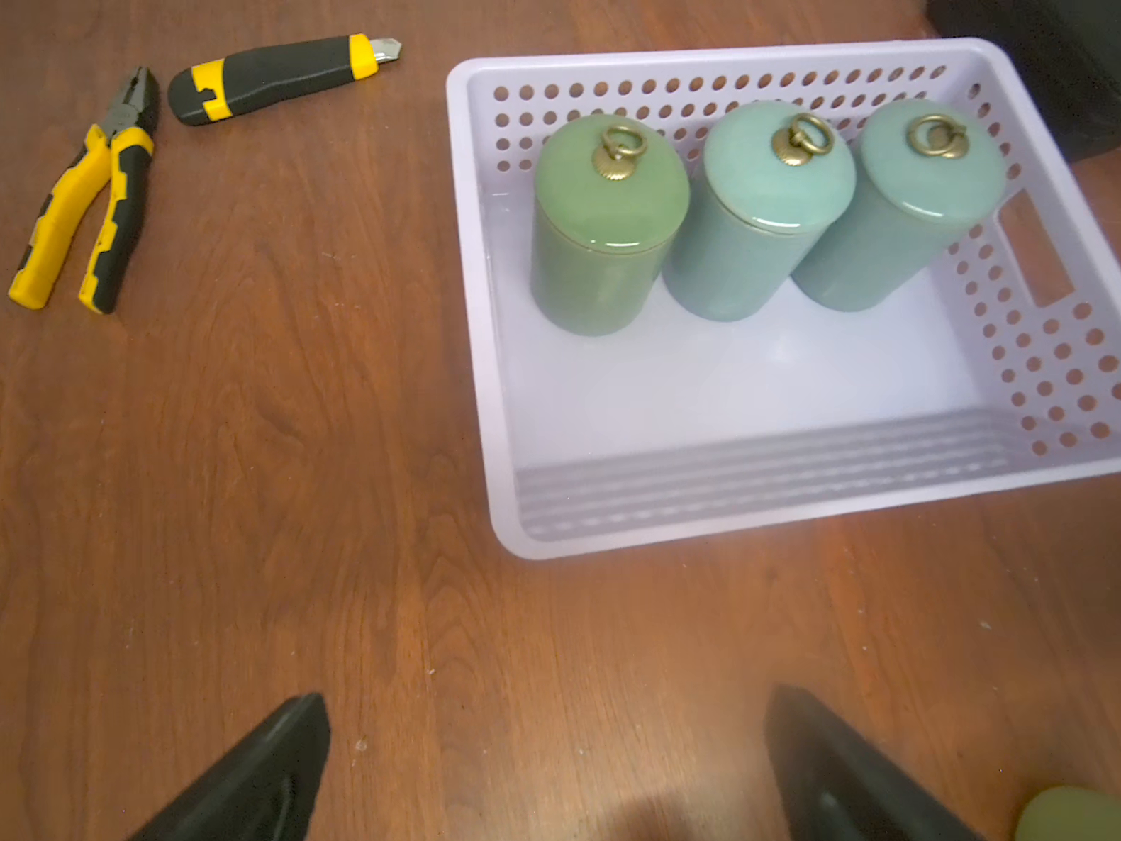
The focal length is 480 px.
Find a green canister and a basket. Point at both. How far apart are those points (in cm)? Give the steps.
Green canister: at (607, 222), depth ~ 23.2 cm
Basket: at (837, 508), depth ~ 20.5 cm
Gap in the image plane ~ 15.8 cm
Depth gap = 23.2 - 20.5 = 2.7 cm
Distance = sqrt(gap in the image plane**2 + depth gap**2) = sqrt(15.8**2 + 2.7**2) = 16.0 cm
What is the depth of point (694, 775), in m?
0.246
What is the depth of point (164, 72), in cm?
35.2
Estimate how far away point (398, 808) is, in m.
0.233
